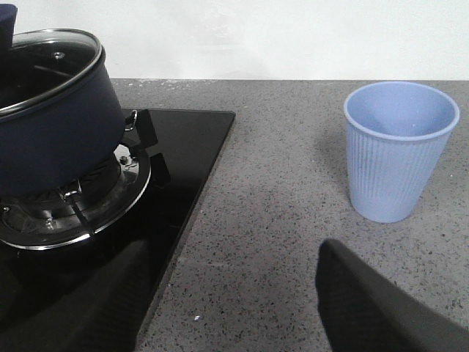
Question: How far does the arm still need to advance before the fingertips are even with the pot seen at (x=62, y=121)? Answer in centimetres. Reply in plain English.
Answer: The remaining forward travel before the fingers are even with the pot seen at (x=62, y=121) is 18.6 cm.

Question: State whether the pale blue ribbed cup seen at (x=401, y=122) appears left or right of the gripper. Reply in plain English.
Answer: Compared with the jaws, the pale blue ribbed cup seen at (x=401, y=122) is off to the right.

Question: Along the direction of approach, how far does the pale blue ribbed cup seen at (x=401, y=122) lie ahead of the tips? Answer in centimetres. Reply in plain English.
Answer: The gripper's remaining advance to be level with the pale blue ribbed cup seen at (x=401, y=122) is 21.5 cm.

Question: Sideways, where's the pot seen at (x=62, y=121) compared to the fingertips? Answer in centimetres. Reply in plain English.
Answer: The lateral move that lines the hand up with the pot seen at (x=62, y=121) is 14.0 cm to the left.

